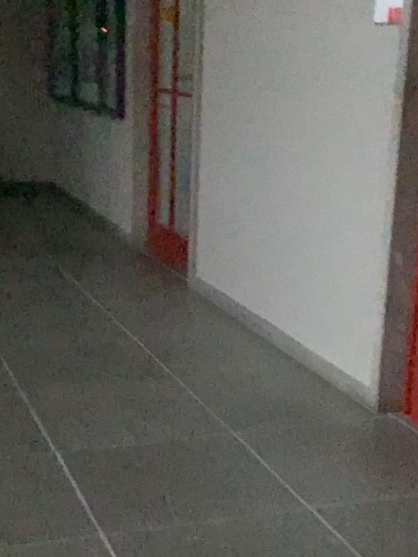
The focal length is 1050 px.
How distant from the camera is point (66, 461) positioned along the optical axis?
142 inches

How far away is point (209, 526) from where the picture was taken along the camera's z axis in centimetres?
317

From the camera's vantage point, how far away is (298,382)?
459cm

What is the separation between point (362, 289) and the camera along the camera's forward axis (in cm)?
429

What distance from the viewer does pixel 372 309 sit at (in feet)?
13.7

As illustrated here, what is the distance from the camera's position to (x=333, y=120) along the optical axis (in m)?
4.48
